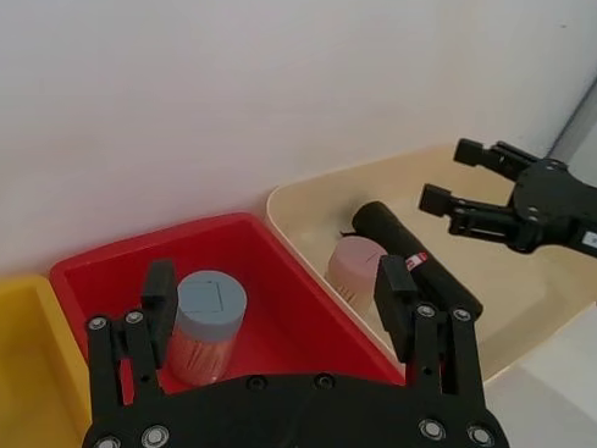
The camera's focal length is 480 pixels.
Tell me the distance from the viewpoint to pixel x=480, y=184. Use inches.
25.0in
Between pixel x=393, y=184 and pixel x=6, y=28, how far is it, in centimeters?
44.2cm
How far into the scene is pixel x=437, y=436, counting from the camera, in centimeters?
10.1cm
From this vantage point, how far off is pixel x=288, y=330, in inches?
16.4in
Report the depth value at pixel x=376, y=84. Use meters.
0.472m
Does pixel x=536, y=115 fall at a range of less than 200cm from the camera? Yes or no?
yes
